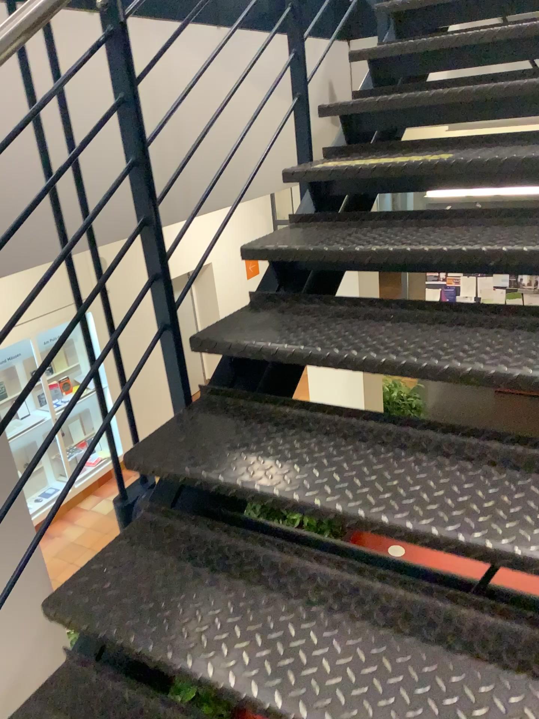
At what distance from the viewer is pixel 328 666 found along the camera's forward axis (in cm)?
98

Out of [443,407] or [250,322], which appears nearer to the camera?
[443,407]

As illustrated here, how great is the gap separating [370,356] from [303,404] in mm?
255

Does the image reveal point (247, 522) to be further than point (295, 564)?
Yes

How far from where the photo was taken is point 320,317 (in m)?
1.54

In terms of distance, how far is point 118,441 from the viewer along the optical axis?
151cm

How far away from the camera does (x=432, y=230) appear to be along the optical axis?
5.18 ft

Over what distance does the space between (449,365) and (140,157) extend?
0.84 m

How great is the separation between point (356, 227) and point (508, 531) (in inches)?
37.9

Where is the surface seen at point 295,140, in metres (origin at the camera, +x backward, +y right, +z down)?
(-2.13, 0.09, -0.75)

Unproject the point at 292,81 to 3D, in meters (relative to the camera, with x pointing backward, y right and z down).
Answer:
(-2.09, 0.08, -0.95)

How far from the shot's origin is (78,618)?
1.15 metres

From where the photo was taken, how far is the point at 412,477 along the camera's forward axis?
115 cm

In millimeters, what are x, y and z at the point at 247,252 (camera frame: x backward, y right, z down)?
(-1661, -59, -275)

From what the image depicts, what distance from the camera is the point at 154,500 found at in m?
1.46

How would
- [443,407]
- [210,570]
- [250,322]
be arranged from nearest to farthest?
[210,570]
[443,407]
[250,322]

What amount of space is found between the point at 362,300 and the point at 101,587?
957 mm

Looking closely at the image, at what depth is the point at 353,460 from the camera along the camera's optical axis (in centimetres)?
122

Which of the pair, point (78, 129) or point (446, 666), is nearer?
point (446, 666)

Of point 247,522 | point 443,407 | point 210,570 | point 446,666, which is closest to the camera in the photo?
point 446,666

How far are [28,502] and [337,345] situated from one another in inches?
50.6

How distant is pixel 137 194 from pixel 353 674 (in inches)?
43.8

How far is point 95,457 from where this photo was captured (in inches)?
66.7
